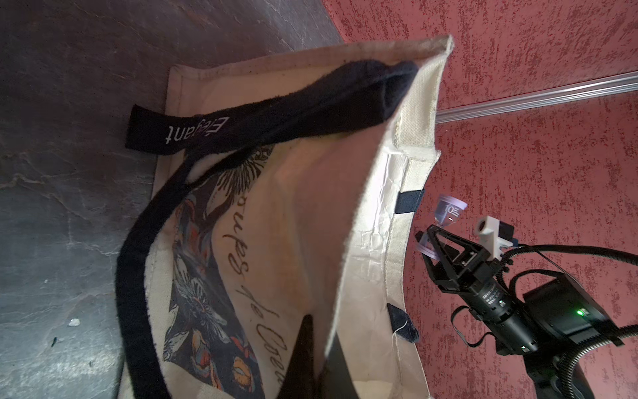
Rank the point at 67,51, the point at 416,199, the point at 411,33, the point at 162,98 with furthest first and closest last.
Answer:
1. the point at 411,33
2. the point at 416,199
3. the point at 162,98
4. the point at 67,51

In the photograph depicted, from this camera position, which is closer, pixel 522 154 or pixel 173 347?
pixel 173 347

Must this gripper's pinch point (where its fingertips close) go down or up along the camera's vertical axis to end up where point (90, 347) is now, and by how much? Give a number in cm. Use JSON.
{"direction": "down", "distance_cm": 6.6}

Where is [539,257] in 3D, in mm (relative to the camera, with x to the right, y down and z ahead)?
(639, 162, 637)

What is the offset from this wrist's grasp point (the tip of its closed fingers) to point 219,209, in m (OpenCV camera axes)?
(-0.057, -0.044, 0.035)

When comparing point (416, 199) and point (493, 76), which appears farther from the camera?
point (493, 76)

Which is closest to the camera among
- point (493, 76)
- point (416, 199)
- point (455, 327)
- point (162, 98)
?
point (162, 98)

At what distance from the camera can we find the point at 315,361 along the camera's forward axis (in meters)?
0.07

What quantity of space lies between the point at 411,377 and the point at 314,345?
0.25 metres

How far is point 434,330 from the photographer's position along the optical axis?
73.1cm

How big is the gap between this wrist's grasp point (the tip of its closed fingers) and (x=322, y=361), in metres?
0.03

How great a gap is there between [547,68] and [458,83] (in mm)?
206

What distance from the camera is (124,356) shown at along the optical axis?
0.664ft

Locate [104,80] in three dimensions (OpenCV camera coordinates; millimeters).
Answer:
(-185, -95, 193)

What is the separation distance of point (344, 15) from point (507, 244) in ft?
1.88

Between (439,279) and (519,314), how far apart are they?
109 millimetres

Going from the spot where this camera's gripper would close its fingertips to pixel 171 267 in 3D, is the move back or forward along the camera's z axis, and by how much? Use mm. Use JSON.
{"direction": "forward", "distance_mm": 105}

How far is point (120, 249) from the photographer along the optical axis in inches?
7.88

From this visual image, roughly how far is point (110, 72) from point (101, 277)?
0.17m

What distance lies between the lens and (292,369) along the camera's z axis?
0.07m

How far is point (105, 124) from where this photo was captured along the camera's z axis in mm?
193

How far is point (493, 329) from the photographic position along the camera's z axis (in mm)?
345

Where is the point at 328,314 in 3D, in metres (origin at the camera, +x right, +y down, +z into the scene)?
(0.004, 0.038, 0.078)

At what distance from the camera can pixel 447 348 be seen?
2.308 ft

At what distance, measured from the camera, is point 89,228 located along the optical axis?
0.18 meters

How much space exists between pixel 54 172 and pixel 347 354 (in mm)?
282
